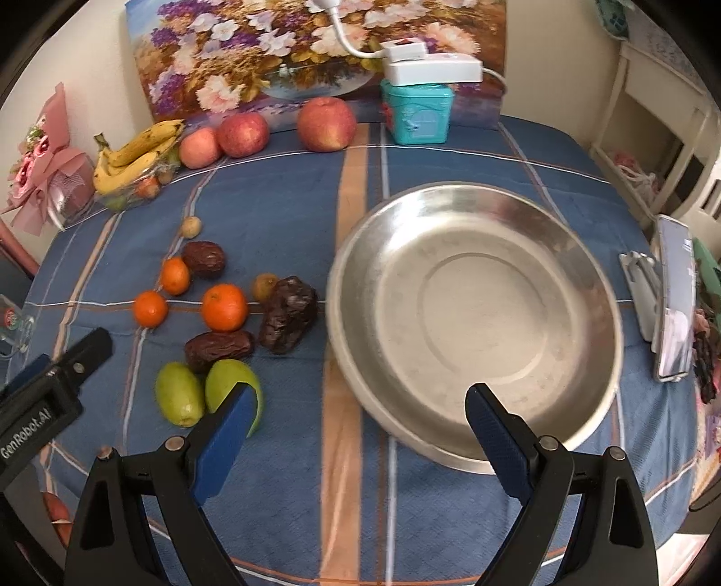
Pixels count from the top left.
- Moving sideways at a steady speed, the green fruit at (179, 391) would exit the picture slowest by heading which way, right or left?
- Right
- After rotating the image a quarter turn to the left, would the green fruit at (179, 391) sit above or below the dark wrinkled date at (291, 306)?
- Below
